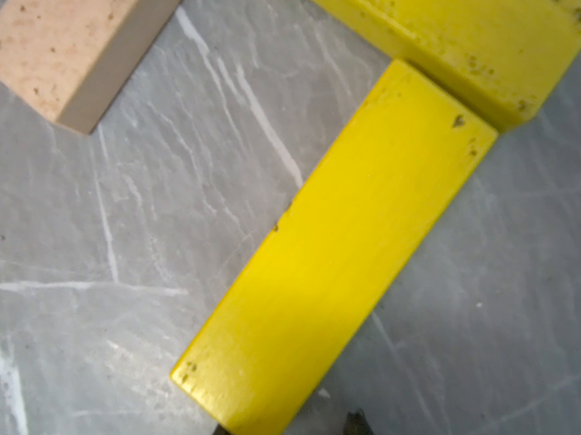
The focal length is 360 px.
the spot at column 75, row 132 depth (from camera) = 4.3 inches
the spot at column 113, row 224 distance to camera = 4.2 inches
estimated depth of the spot at column 266, row 325 = 3.4 inches
depth to the spot at column 491, row 330 = 3.8 inches
spatial distance the spot at column 557, row 357 to the spot at column 75, row 132 = 5.8 inches
